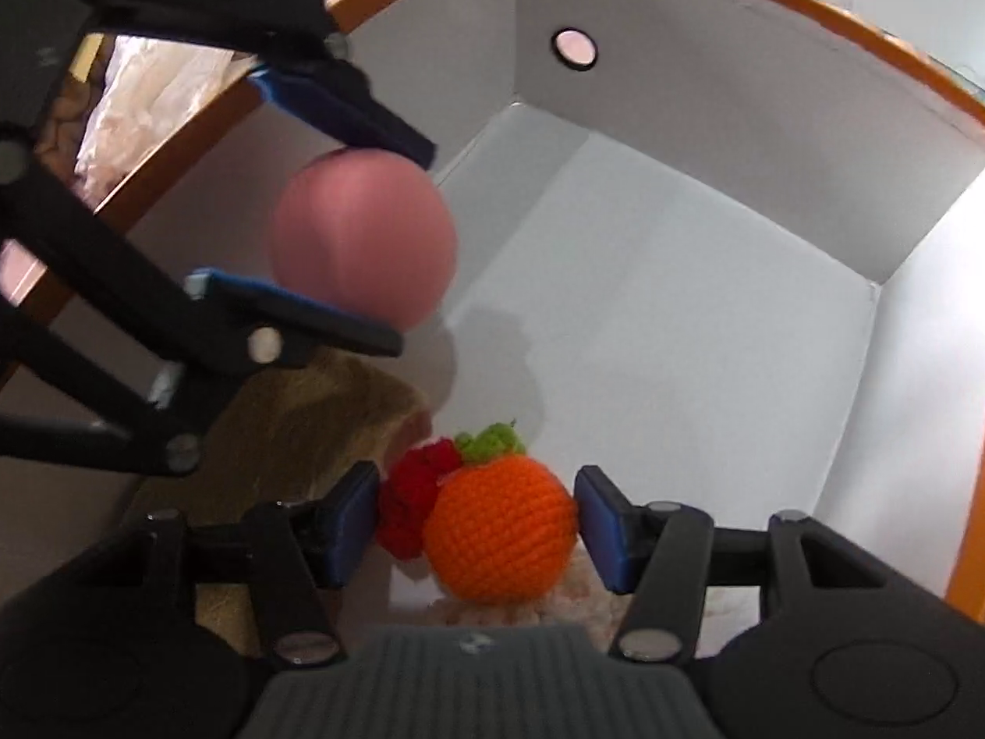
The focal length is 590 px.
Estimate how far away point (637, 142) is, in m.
0.26
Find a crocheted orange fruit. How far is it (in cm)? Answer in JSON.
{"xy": [499, 531], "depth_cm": 10.6}
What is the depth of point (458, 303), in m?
0.23
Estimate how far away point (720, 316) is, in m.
0.23
